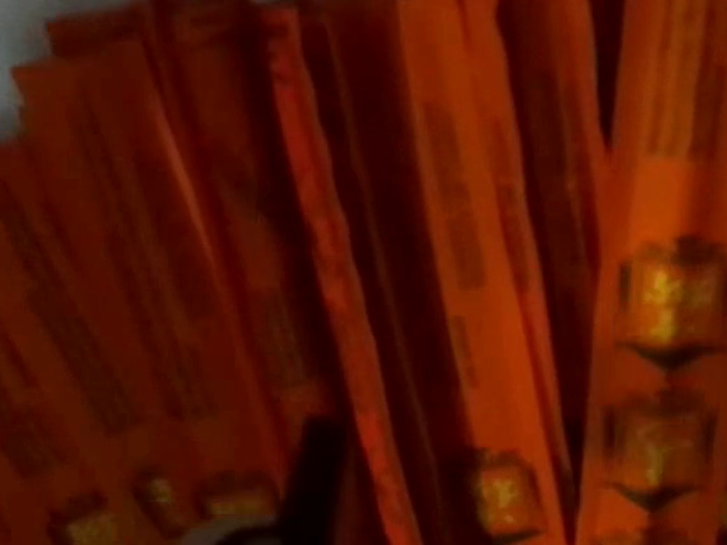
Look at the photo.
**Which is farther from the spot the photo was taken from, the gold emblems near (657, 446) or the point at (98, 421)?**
the point at (98, 421)

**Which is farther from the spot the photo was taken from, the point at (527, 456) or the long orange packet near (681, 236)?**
the point at (527, 456)

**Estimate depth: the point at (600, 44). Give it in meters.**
0.174 m

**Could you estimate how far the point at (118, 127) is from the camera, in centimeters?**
19.5 cm

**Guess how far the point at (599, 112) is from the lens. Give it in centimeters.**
17.4 cm

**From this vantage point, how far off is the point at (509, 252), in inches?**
7.3 in

